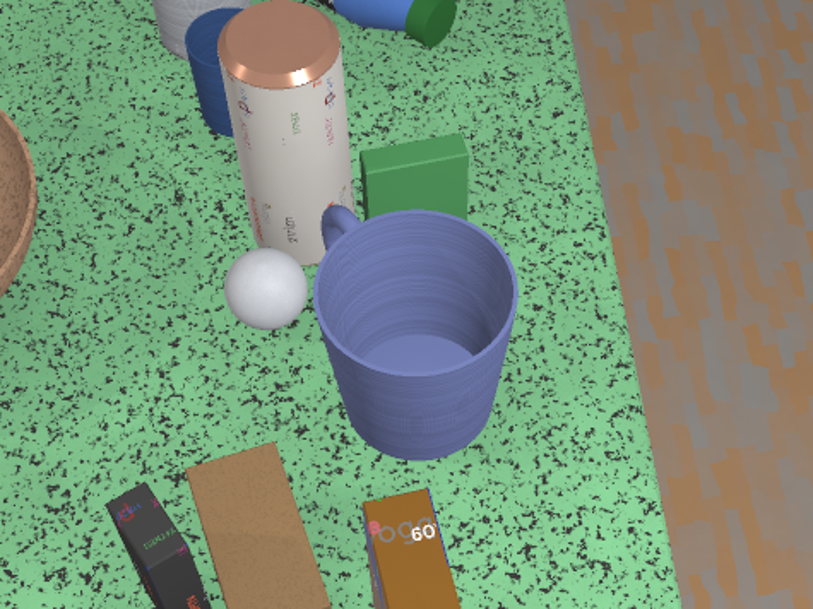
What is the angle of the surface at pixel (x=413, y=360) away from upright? 90 degrees
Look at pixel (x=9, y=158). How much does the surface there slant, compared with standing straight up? 27 degrees
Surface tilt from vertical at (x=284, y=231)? 0 degrees
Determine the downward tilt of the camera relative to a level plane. 55 degrees
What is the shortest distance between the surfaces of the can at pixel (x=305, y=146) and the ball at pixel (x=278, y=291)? 0.3 inches
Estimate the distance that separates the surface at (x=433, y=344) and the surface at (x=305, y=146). 4.6 inches
